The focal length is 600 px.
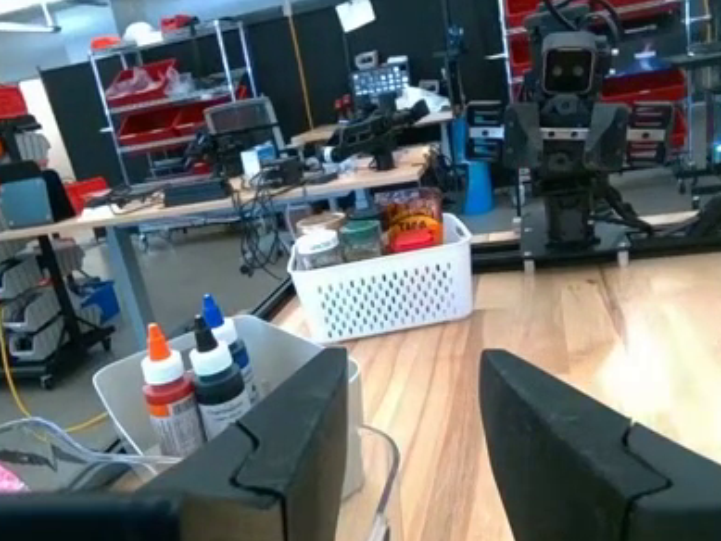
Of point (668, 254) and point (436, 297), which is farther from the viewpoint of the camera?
point (668, 254)

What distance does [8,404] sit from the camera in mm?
2747

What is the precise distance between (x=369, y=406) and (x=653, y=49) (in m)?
4.514

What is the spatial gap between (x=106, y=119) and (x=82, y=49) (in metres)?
0.616

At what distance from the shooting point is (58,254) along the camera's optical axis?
2.955m

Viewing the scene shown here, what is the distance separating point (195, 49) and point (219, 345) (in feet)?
16.255

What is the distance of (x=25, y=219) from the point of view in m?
2.483

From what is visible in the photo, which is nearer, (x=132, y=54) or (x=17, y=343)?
(x=17, y=343)

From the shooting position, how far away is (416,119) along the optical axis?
229.8 centimetres

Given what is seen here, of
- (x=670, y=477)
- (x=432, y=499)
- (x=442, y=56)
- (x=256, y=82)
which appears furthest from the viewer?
(x=256, y=82)

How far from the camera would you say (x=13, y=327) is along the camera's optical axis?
8.999 ft

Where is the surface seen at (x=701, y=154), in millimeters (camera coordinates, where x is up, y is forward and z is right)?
(768, 3951, 2260)

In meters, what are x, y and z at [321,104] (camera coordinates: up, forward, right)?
(1.332, 4.835, -0.313)

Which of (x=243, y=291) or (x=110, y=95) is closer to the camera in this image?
(x=243, y=291)

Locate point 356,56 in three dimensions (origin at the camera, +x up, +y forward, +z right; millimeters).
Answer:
(1668, 4688, -30)

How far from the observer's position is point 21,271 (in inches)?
109.53

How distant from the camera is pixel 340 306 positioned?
617 millimetres

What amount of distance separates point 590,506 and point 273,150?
251.3 centimetres

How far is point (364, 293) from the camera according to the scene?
2.012ft

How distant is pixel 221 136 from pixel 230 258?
4.824 ft

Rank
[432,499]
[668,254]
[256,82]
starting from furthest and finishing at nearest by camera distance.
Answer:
1. [256,82]
2. [668,254]
3. [432,499]

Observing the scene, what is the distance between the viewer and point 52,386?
9.368 feet

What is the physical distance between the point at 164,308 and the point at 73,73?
8.880 feet
